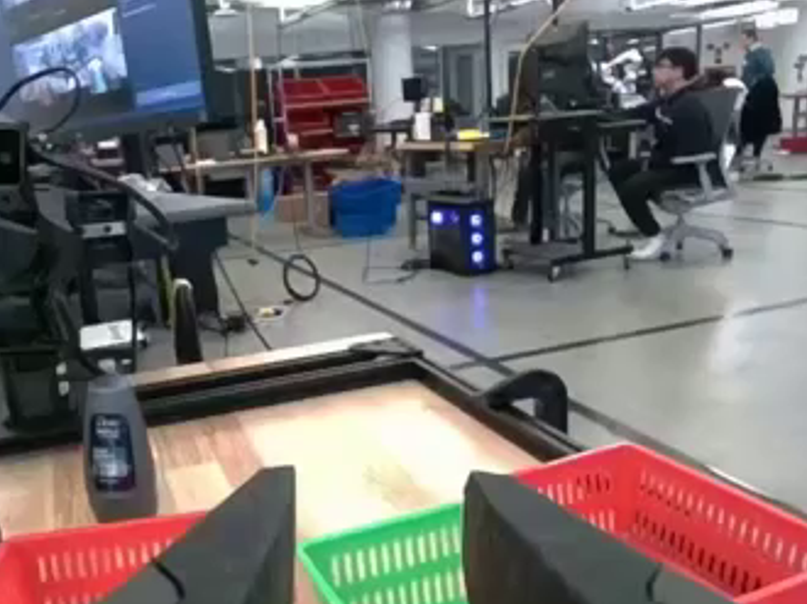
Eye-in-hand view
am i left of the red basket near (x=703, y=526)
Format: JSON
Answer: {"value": true}
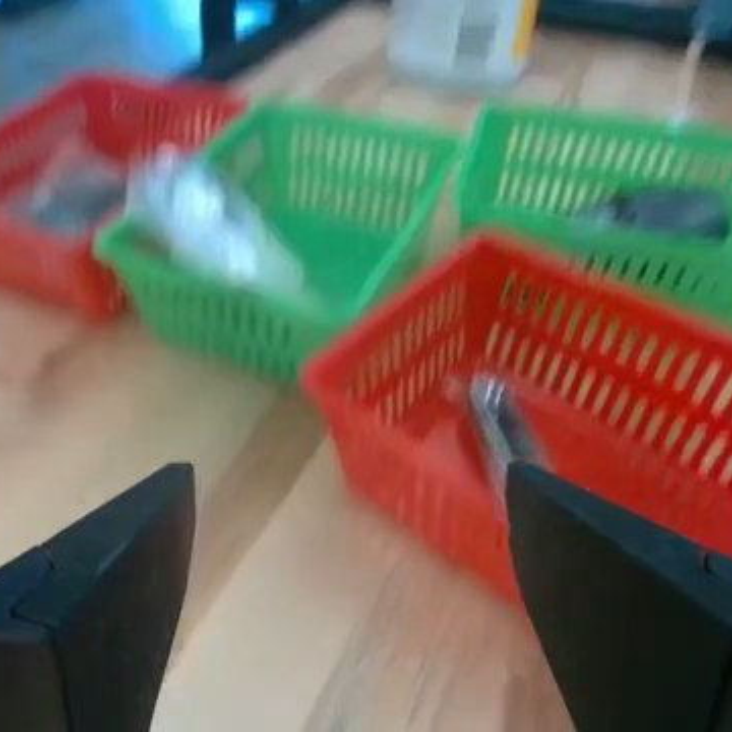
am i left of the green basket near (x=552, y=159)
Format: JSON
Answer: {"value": true}
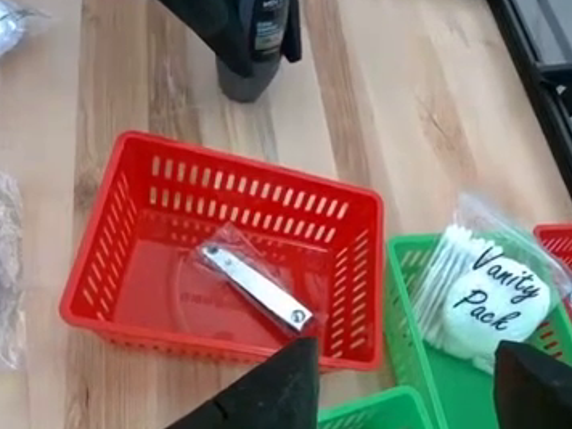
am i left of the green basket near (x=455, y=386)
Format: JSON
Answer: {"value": true}
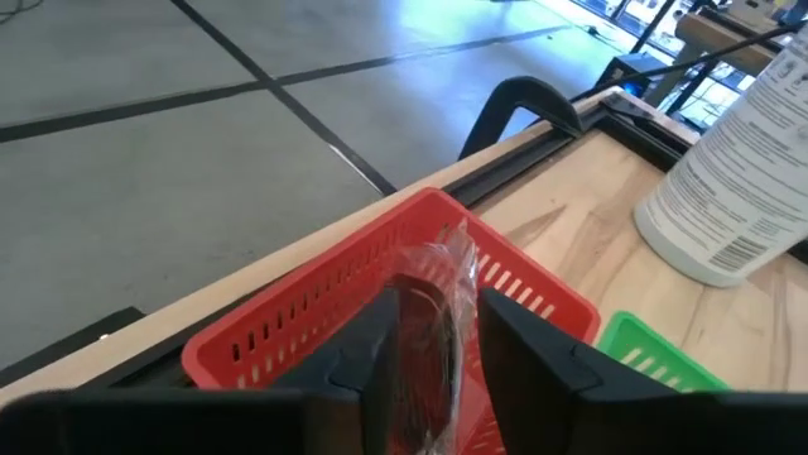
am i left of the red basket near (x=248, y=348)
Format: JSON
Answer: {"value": false}
